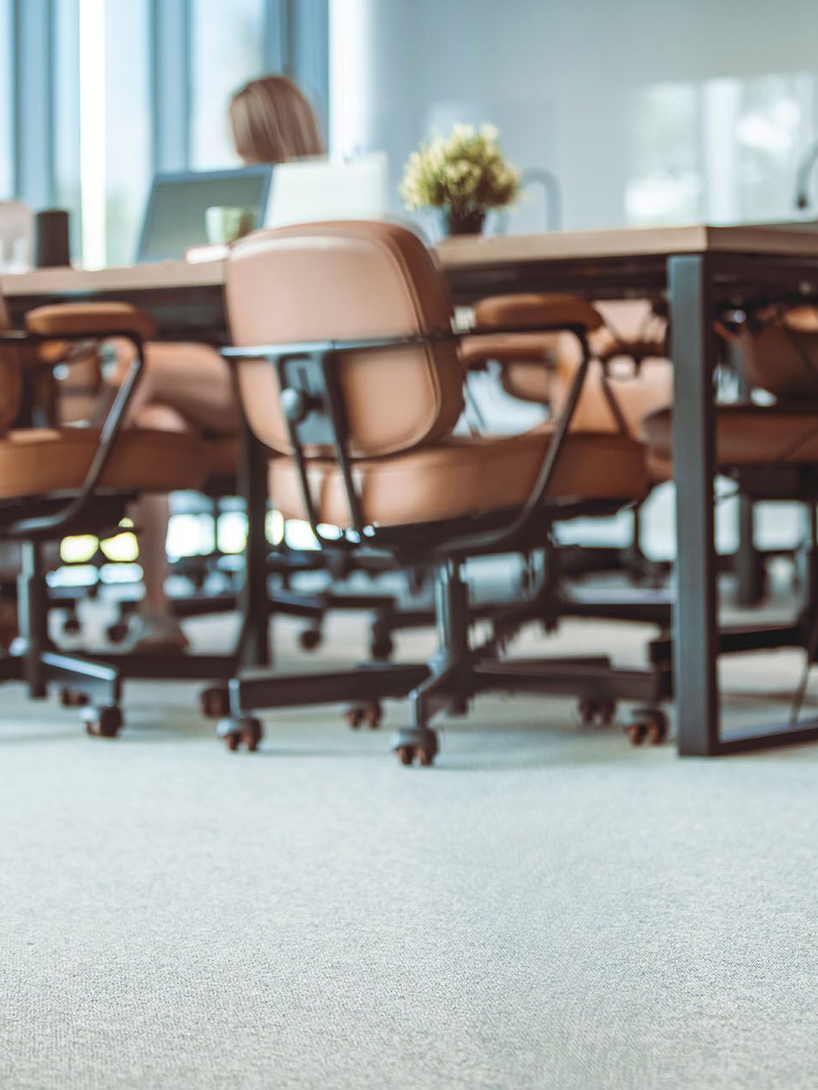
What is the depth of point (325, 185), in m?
3.523
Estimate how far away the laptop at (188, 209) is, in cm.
380.5
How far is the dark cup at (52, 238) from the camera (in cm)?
345.2
